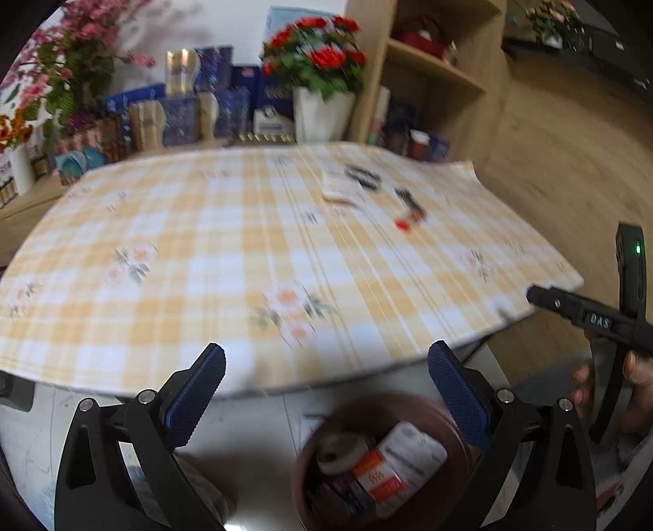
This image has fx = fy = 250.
In camera coordinates, the tape roll at pixel (341, 447) has a depth of 0.32 m.
From the viewpoint, the point at (367, 83) is farther than the point at (535, 258) by approximately 0.14 m.
With the point at (390, 339) set to zero depth, the point at (478, 294) sits at 0.07 m.
From the point at (390, 339) to the tape roll at pixel (341, 447) it is 0.25 m.
In the comparison between the point at (383, 330) and the point at (529, 239), the closer to the camera is the point at (383, 330).
The distance from the camera to the point at (356, 203) is 0.38 m.
